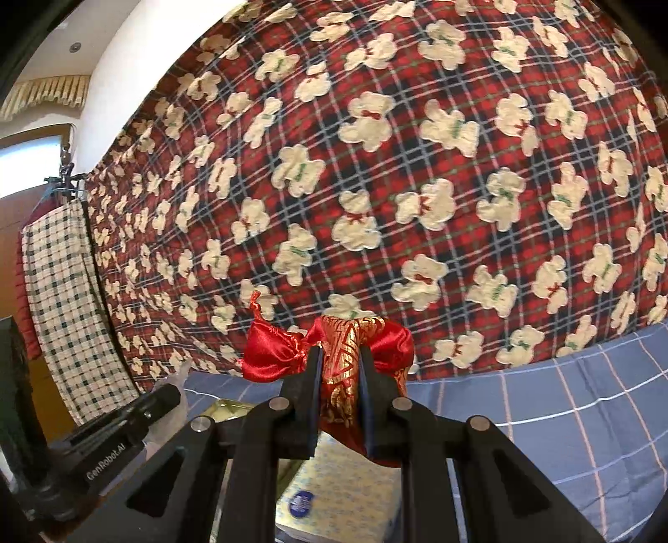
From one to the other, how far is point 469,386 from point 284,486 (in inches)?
10.44

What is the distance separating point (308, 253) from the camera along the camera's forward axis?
0.339 metres

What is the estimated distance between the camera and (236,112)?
32.8 cm

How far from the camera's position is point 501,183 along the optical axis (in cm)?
23.6

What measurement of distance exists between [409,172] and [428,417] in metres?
0.268

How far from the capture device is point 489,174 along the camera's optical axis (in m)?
0.237

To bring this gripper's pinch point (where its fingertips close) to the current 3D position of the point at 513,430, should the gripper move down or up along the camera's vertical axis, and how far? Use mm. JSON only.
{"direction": "down", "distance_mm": 122}

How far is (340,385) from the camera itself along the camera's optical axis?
9.9 centimetres

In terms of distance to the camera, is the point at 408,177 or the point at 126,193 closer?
the point at 408,177

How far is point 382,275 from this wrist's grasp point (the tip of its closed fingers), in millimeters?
207

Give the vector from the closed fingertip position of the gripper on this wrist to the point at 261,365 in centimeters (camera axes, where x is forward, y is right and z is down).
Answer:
(0.2, -4.2, 0.6)

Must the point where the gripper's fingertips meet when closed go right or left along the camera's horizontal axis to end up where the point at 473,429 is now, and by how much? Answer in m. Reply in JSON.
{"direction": "right", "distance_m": 0.041}

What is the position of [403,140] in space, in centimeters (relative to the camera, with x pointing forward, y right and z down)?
(25.4, 7.6, -16.9)

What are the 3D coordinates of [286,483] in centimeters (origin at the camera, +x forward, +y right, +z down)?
(18.3, -4.6, 18.0)

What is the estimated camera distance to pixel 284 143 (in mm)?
297

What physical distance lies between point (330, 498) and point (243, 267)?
0.334m

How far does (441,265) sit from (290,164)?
230 mm

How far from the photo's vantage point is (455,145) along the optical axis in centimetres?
24.0

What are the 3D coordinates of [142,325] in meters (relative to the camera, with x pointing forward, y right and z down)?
(0.678, -0.657, 0.127)

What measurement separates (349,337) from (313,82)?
0.333 metres

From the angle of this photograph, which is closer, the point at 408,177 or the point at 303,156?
the point at 408,177

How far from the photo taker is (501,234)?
0.259 m

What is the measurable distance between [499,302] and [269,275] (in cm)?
32.6

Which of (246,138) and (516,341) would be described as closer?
(516,341)

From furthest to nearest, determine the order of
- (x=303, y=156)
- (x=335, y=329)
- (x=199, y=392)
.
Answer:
(x=199, y=392), (x=303, y=156), (x=335, y=329)

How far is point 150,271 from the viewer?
50.9cm

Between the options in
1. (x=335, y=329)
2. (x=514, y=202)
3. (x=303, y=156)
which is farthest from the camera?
(x=303, y=156)
